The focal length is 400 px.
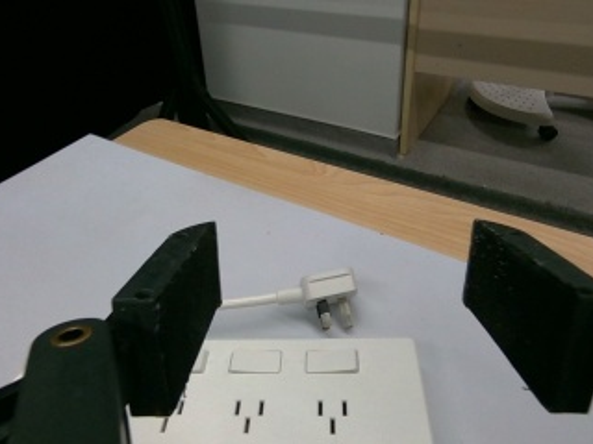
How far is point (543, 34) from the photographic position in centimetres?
105.1

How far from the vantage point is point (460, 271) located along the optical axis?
29.6 cm

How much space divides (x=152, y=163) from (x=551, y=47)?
112.1cm

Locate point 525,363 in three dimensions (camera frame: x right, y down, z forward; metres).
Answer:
(0.047, 0.029, 0.080)

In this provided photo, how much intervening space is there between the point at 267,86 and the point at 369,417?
149.8 cm

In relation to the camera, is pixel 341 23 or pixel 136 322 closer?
pixel 136 322

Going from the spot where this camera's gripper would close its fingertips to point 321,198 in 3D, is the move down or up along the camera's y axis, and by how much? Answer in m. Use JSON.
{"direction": "up", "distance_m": 0.032}

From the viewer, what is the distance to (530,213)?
119.8 cm

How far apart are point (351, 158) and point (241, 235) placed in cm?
120.7

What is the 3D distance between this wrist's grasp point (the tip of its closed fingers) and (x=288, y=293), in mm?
160

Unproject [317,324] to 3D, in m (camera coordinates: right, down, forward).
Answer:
(0.015, 0.070, 0.275)

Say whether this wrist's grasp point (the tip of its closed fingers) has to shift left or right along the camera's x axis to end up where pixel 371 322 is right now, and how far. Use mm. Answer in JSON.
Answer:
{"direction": "right", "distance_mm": 39}

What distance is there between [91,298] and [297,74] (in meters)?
1.308

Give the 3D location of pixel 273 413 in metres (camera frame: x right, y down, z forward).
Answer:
(-0.012, 0.099, 0.208)

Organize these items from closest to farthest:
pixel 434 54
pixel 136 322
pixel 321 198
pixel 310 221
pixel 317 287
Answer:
pixel 136 322, pixel 317 287, pixel 310 221, pixel 321 198, pixel 434 54

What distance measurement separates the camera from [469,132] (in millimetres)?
1568

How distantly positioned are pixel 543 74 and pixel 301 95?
793mm

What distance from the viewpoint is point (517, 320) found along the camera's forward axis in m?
0.082

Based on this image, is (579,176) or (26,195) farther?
(579,176)

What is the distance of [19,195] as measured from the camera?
427 mm

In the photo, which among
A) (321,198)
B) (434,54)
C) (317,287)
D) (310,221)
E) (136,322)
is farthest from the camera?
(434,54)

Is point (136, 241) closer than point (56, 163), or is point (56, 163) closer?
point (136, 241)

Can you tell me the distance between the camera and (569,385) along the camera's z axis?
7.1cm

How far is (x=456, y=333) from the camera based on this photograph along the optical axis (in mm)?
259

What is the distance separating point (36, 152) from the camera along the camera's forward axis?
3.222 feet

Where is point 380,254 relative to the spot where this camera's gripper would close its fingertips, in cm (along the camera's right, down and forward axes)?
(5.5, 1.7, 20.4)

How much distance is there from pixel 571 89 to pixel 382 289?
1.148 metres
